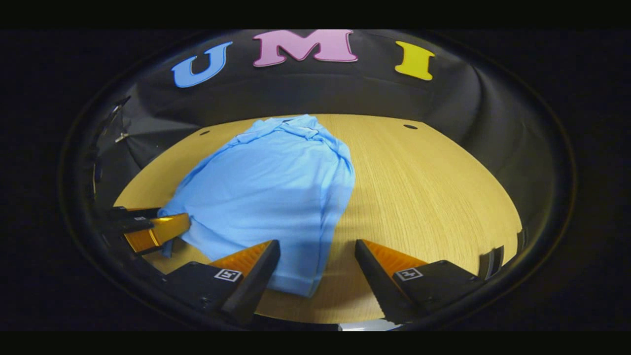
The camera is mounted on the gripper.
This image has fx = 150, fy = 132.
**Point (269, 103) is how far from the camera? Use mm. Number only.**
530

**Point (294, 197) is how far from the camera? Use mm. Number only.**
201

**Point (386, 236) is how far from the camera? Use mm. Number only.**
153

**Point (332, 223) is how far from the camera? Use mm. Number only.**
169

